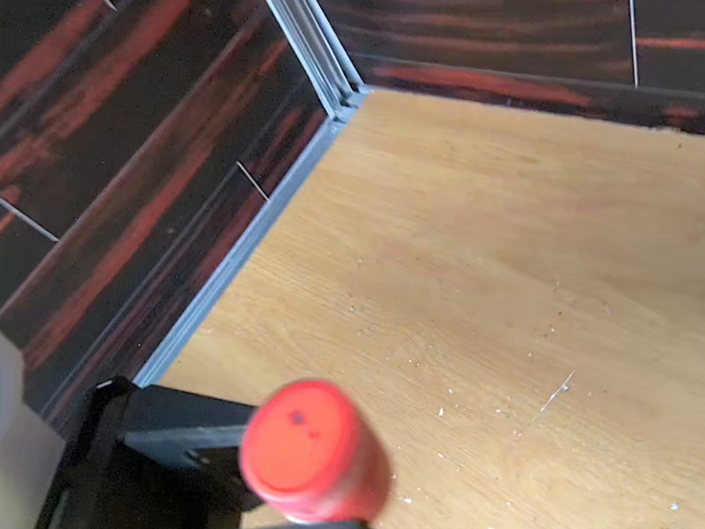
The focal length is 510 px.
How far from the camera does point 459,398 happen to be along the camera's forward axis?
1.514ft

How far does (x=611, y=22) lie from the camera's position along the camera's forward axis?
47.3 cm

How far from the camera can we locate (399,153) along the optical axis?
670mm

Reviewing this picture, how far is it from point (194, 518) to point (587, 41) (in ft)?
1.707

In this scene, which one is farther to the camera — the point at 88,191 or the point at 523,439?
the point at 88,191

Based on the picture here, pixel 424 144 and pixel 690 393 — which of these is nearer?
pixel 690 393

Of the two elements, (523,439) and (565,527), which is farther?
(523,439)

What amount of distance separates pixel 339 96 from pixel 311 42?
89mm

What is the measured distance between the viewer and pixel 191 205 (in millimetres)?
760

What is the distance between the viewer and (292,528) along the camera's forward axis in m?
0.138

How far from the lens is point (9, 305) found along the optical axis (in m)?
0.629

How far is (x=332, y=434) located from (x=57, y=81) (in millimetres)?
620

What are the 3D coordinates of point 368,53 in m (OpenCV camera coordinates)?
(0.028, -0.272, 0.741)

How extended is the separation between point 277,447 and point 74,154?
0.613 m

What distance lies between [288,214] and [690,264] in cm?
48.4

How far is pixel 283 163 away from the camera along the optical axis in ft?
2.796

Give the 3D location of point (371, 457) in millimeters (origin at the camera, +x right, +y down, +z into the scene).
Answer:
(6, 49, 135)

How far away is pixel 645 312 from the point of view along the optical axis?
0.424m

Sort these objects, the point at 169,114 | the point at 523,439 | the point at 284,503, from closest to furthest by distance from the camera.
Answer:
1. the point at 284,503
2. the point at 523,439
3. the point at 169,114

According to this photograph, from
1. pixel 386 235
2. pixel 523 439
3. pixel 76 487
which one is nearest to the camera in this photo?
pixel 76 487

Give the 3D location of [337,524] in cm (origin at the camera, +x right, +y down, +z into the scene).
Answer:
(-0.4, 6.7, 13.6)

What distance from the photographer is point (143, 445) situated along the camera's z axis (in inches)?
6.73

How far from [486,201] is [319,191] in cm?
24.3
